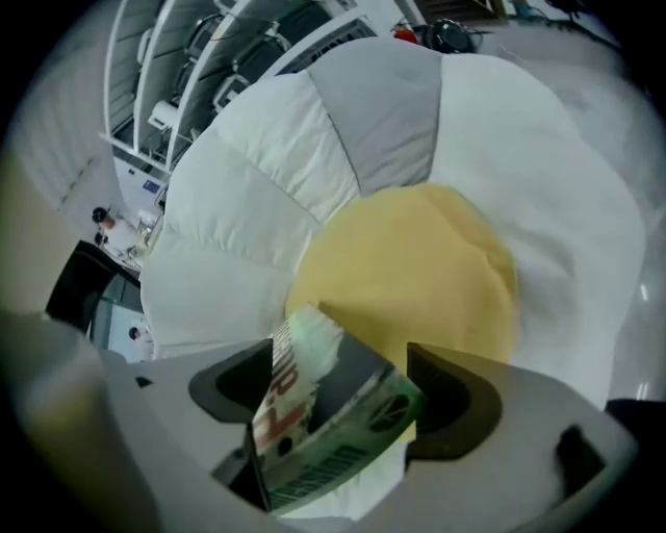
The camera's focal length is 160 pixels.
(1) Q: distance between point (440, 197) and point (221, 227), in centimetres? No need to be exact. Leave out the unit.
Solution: 37
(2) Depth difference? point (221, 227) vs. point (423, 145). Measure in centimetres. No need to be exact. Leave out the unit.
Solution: 6
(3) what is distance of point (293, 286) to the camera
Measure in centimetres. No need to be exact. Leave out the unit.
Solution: 31
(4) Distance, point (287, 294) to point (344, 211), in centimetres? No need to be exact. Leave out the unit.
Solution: 20
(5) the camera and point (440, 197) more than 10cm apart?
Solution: yes
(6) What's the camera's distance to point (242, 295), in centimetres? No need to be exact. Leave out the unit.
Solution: 27
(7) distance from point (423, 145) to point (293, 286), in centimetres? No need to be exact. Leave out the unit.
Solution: 34
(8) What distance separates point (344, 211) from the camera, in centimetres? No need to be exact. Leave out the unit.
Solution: 30
